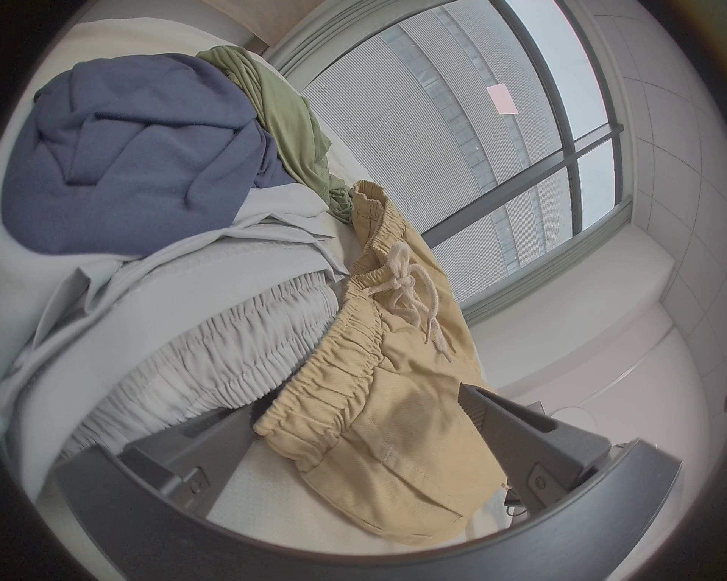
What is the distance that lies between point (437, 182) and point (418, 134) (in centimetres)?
37.0

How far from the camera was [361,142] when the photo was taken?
1093 millimetres

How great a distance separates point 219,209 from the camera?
74 millimetres

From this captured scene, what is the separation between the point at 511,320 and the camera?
5.698 feet

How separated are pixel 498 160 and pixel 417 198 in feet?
2.350

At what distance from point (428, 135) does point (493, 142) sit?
0.505 meters

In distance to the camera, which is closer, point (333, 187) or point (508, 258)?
point (333, 187)

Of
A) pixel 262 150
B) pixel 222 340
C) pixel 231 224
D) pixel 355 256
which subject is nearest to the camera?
pixel 222 340

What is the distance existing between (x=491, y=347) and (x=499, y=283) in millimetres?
653

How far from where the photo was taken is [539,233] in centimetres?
142.3

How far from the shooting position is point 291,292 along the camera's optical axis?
0.078m

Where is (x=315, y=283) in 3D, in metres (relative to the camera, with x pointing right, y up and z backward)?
(-0.023, 0.004, -0.091)

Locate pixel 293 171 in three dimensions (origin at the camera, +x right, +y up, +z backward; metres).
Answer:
(-0.069, 0.116, -0.166)

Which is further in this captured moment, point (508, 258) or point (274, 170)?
point (508, 258)

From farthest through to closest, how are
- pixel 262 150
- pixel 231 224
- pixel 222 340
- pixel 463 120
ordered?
pixel 463 120
pixel 262 150
pixel 231 224
pixel 222 340

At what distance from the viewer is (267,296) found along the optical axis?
6.6 cm

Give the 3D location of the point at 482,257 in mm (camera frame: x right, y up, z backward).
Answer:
(1083, 310, -1607)

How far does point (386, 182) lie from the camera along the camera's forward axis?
1.275 metres

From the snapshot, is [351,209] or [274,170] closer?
[274,170]

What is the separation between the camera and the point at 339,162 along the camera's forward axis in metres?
0.437

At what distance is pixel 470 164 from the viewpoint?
116.8 centimetres

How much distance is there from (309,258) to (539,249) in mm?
2313

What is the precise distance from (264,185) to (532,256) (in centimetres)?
230.6
